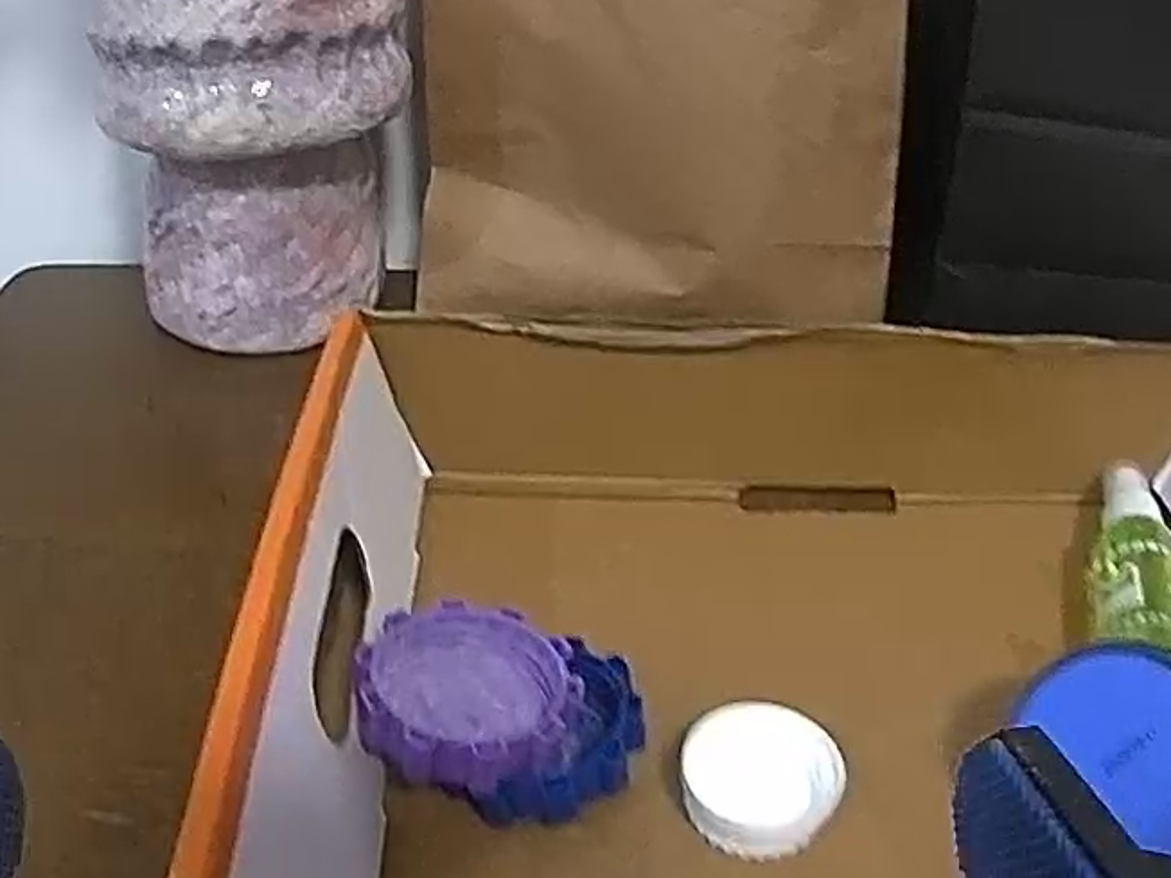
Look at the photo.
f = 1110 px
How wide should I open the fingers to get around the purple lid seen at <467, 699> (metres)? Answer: 0.052
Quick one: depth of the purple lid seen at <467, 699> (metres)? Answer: 0.251
